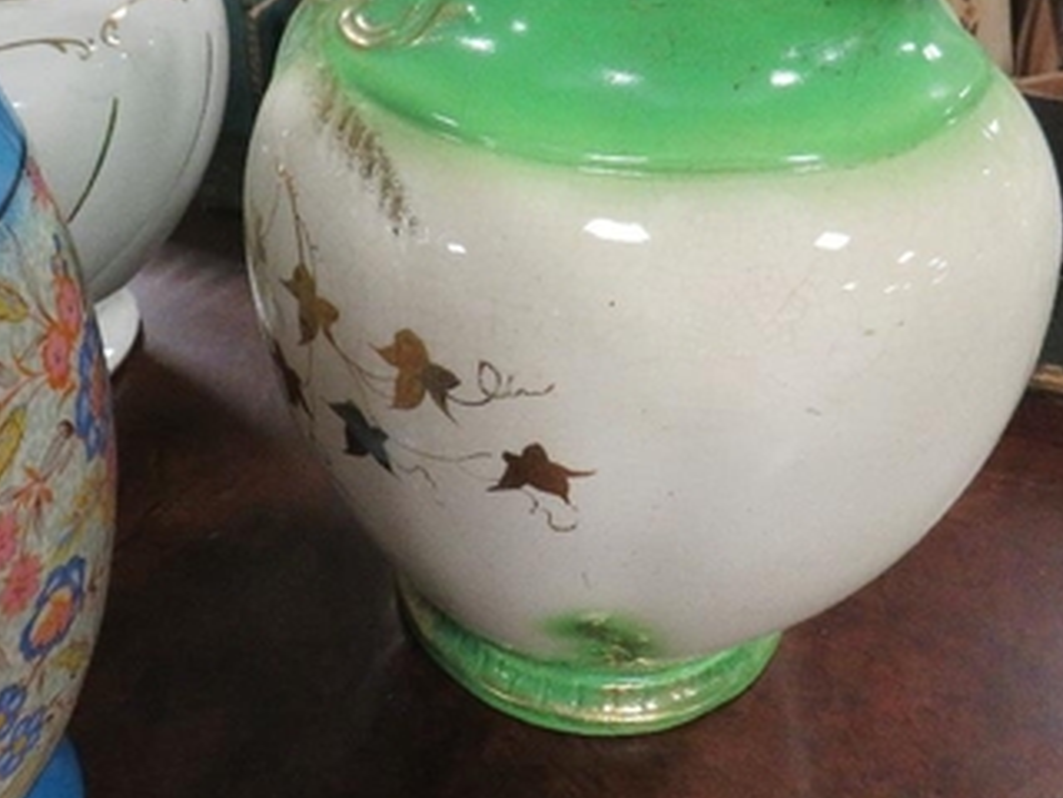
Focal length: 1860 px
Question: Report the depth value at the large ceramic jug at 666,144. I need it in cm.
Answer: About 46.0 cm.

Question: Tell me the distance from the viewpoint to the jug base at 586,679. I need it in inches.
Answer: About 23.4 in.

